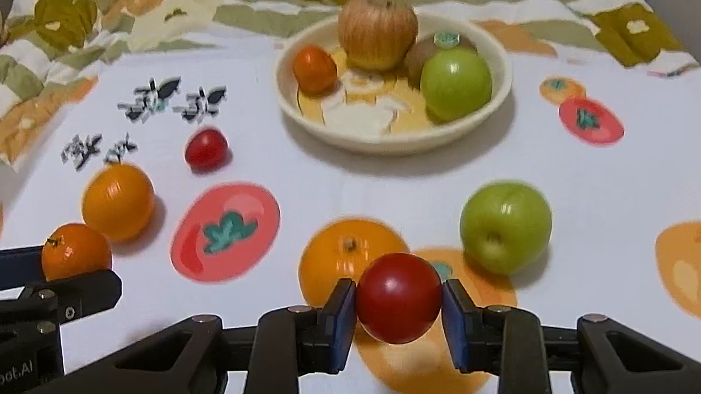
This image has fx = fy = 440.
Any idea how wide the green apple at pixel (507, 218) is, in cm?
approximately 5.1 centimeters
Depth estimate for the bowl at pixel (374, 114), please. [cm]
approximately 34.6 centimeters
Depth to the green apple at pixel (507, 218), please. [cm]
approximately 22.8 centimeters
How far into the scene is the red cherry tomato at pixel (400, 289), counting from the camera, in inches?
approximately 5.2 inches
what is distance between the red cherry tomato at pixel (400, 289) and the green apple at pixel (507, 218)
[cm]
approximately 11.4 centimeters
